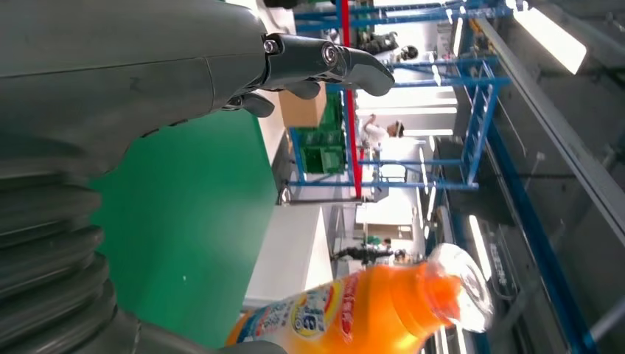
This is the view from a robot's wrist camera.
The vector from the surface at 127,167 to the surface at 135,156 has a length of 1.9 cm.
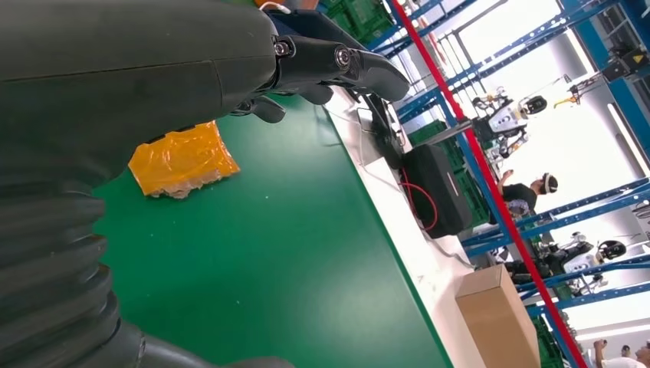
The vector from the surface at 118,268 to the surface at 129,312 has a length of 3.1 cm.
